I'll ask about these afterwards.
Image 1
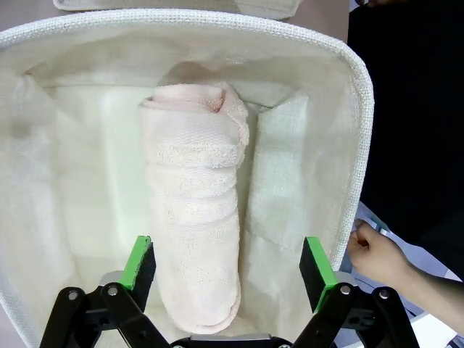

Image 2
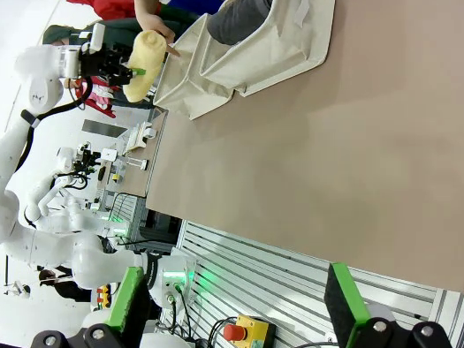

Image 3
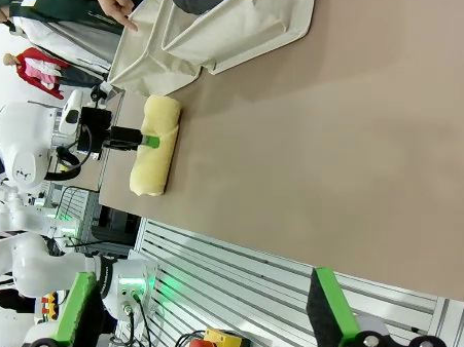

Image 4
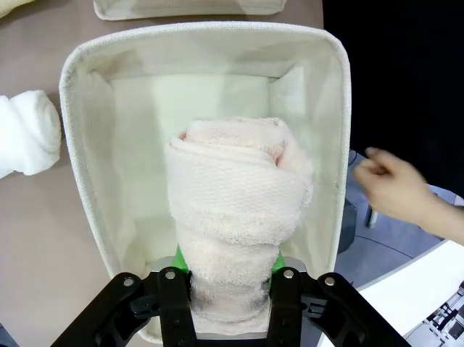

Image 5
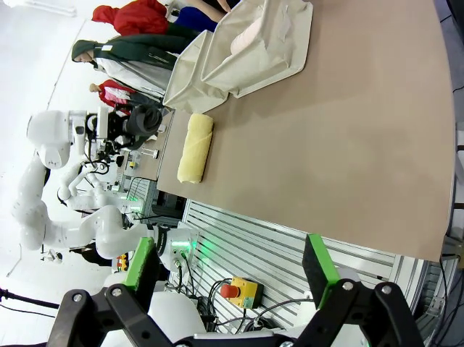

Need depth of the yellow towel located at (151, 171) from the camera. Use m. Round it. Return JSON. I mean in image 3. {"answer_m": 0.77}
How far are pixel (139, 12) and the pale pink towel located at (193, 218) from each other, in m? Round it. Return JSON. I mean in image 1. {"answer_m": 0.12}
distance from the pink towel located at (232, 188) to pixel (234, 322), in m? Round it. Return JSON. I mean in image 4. {"answer_m": 0.07}
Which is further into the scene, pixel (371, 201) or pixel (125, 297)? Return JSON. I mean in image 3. {"answer": "pixel (125, 297)"}
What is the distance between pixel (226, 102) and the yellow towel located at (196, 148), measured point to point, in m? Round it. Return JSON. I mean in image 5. {"answer_m": 0.17}
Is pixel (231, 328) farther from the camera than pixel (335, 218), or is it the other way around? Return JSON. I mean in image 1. {"answer": "pixel (231, 328)"}
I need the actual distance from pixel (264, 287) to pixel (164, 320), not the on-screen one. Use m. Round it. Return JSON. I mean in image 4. {"answer_m": 0.05}
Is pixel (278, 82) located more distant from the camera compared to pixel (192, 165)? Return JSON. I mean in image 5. {"answer": false}
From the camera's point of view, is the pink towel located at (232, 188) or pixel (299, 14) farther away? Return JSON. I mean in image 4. {"answer": "pixel (299, 14)"}
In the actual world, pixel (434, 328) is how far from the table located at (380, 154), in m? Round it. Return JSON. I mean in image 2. {"answer_m": 0.33}
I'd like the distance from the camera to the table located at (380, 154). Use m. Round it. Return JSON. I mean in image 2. {"answer_m": 0.38}
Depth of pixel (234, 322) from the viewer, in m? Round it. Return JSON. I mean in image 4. {"answer_m": 0.12}
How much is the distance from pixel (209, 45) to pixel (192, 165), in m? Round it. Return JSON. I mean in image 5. {"answer_m": 0.37}
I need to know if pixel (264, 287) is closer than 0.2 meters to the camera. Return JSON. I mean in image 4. {"answer": true}
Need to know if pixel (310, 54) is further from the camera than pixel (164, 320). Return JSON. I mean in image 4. {"answer": true}
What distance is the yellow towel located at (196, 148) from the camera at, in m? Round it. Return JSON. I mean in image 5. {"answer_m": 0.79}
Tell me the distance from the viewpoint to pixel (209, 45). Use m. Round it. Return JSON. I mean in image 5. {"answer_m": 0.73}
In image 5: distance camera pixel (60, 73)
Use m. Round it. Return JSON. {"answer_m": 3.84}
